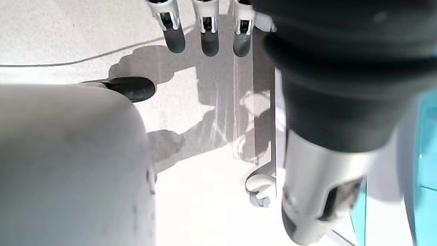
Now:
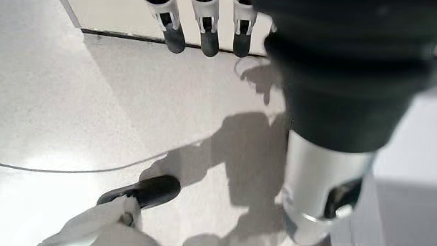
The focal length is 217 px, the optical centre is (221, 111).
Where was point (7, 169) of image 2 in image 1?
out of view
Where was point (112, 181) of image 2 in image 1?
[63, 84]
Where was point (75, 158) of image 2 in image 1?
[15, 60]
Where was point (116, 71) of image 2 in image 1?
out of view
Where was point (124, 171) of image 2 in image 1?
[74, 75]
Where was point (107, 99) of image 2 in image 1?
out of view
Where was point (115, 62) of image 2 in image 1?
out of view
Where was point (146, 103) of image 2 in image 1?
out of view
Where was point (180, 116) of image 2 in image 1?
[128, 15]
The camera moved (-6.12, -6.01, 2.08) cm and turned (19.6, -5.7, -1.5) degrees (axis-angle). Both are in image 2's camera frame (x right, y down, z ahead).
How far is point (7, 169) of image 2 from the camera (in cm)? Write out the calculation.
Match in image 1: out of view, so can't triangulate
Estimated depth: about 51.2 cm
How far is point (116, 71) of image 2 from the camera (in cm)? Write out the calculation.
Match in image 1: out of view, so can't triangulate
Estimated depth: about 64.6 cm
